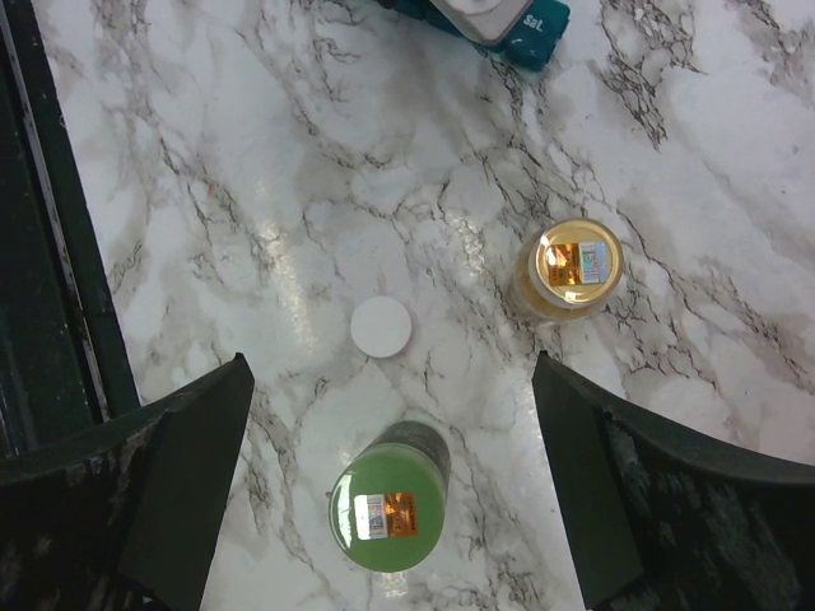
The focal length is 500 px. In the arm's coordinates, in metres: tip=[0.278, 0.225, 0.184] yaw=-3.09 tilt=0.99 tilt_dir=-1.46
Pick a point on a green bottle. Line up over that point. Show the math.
Green bottle: at (389, 497)
Going straight down, the gripper lands at: (425, 369)
Offset right in the picture ≈ -0.010 m
Offset up in the picture ≈ -0.053 m
Picture right, in the arm's axes = (cos(yaw), sin(yaw)) = (cos(-3.09), sin(-3.09)) = (-0.999, -0.052)
Picture up, in the arm's axes = (-sin(yaw), cos(yaw)) = (0.052, -0.999)
Move = offset right × picture right + offset up × picture up = -0.010 × (-0.999, -0.052) + (-0.053) × (0.052, -0.999) = (0.007, 0.053) m
New position = tip + move = (0.278, 0.225) + (0.007, 0.053) = (0.285, 0.278) m
Distance to move = √(0.007² + 0.053²) = 0.053 m
Lined up before the move (within 0.02 m)? 0.053 ≥ 0.02, so no
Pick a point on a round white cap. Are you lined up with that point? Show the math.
Round white cap: at (380, 321)
Going straight down, the gripper lands at: (425, 369)
Offset right in the picture ≈ -0.026 m
Offset up in the picture ≈ 0.030 m
Picture right, in the arm's axes = (cos(yaw), sin(yaw)) = (cos(-3.09), sin(-3.09)) = (-0.999, -0.052)
Picture up, in the arm's axes = (-sin(yaw), cos(yaw)) = (0.052, -0.999)
Move = offset right × picture right + offset up × picture up = -0.026 × (-0.999, -0.052) + 0.030 × (0.052, -0.999) = (0.028, -0.029) m
New position = tip + move = (0.278, 0.225) + (0.028, -0.029) = (0.306, 0.196) m
Distance to move = √(0.028² + (-0.029)²) = 0.040 m
Lined up (within 0.02 m)? 0.040 ≥ 0.02, so no
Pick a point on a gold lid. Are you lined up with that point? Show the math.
Gold lid: at (578, 273)
Going straight down, the gripper lands at: (425, 369)
Offset right in the picture ≈ 0.074 m
Offset up in the picture ≈ 0.041 m
Picture right, in the arm's axes = (cos(yaw), sin(yaw)) = (cos(-3.09), sin(-3.09)) = (-0.999, -0.052)
Picture up, in the arm's axes = (-sin(yaw), cos(yaw)) = (0.052, -0.999)
Move = offset right × picture right + offset up × picture up = 0.074 × (-0.999, -0.052) + 0.041 × (0.052, -0.999) = (-0.072, -0.045) m
New position = tip + move = (0.278, 0.225) + (-0.072, -0.045) = (0.206, 0.180) m
Distance to move = √((-0.072)² + (-0.045)²) = 0.085 m
Lined up (within 0.02 m)? 0.085 ≥ 0.02, so no
